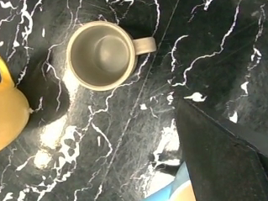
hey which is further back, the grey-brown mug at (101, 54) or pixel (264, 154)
The grey-brown mug at (101, 54)
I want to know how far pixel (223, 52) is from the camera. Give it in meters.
Approximately 0.341 meters
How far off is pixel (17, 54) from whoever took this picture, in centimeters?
Approximately 38.2 centimeters
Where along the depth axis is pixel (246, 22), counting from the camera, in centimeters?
Approximately 33.3 centimeters
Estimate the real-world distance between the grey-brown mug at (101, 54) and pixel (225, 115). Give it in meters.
Approximately 0.143 meters
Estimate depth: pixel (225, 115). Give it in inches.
Approximately 13.8 inches
